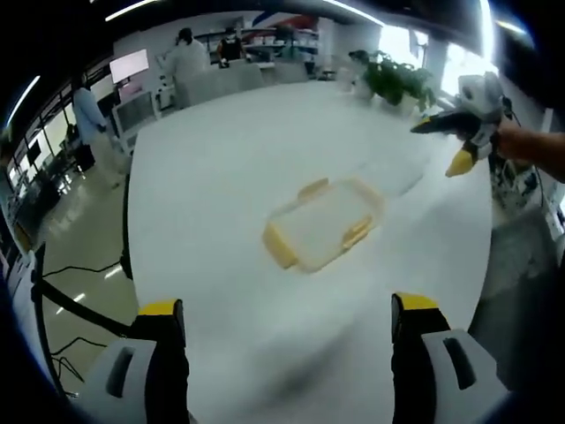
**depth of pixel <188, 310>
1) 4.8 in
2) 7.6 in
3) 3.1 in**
2) 7.6 in

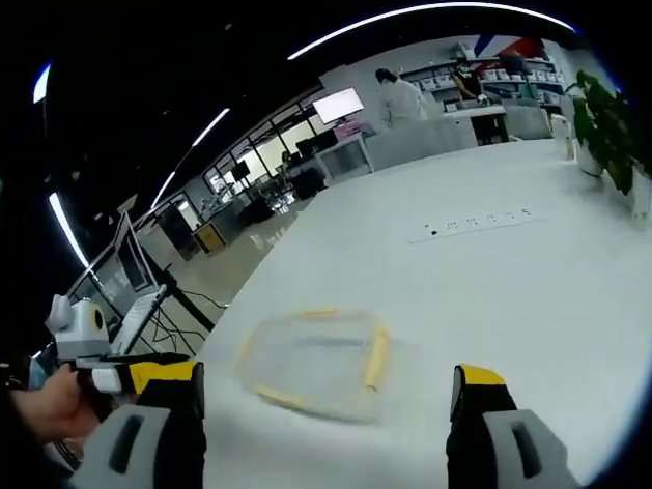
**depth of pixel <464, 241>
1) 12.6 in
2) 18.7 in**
1) 12.6 in

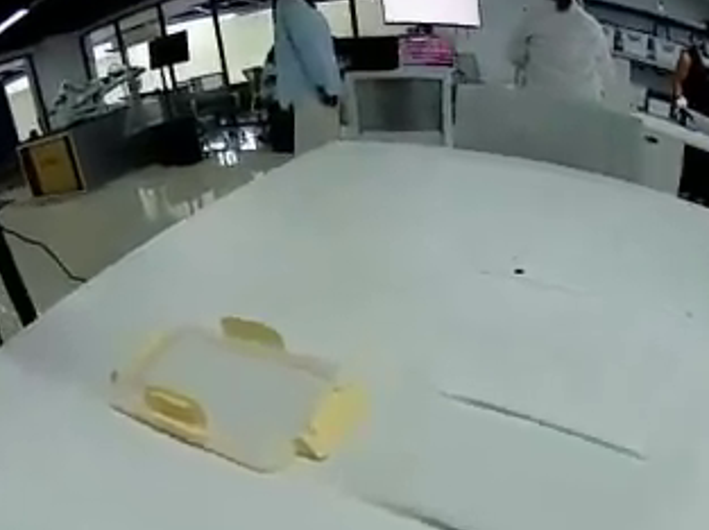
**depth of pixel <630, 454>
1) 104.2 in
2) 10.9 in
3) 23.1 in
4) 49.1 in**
2) 10.9 in

